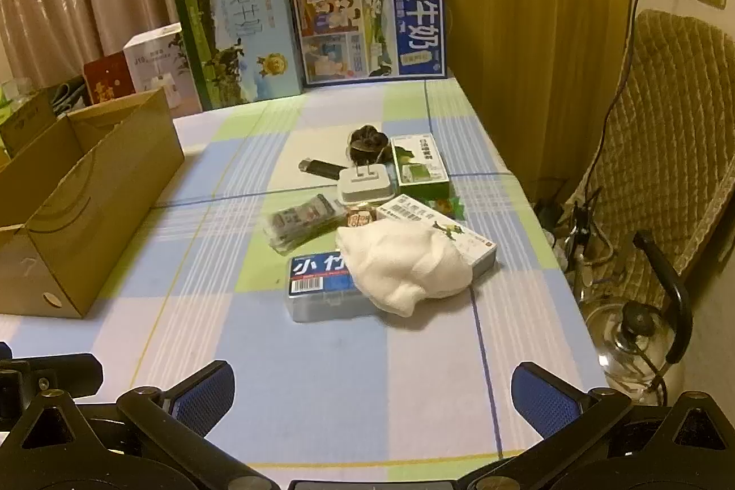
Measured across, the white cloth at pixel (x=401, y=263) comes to 3 in.
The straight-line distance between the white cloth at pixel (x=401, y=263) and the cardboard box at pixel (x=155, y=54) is 27 in.
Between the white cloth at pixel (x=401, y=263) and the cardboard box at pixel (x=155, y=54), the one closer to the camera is the white cloth.
